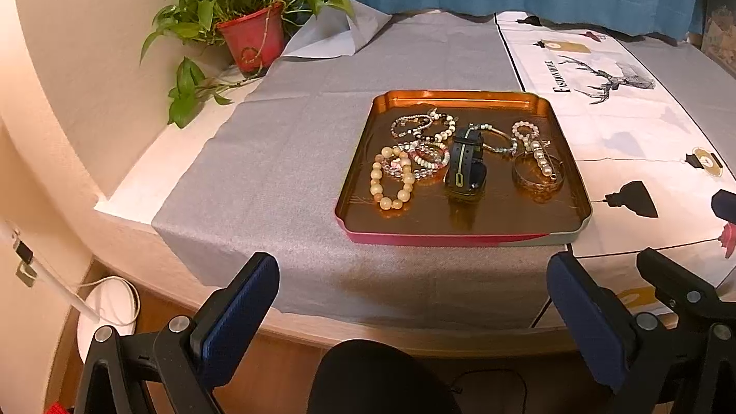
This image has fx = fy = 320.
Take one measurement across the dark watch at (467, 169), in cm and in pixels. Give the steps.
Actual size ≈ 7.8 cm
Endpoints: (460, 202), (477, 128)
Apparent size = √((477 - 460)² + (202 - 128)²) = 76 px
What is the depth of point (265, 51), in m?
0.595
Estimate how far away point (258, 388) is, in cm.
58.6
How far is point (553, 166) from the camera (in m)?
0.339
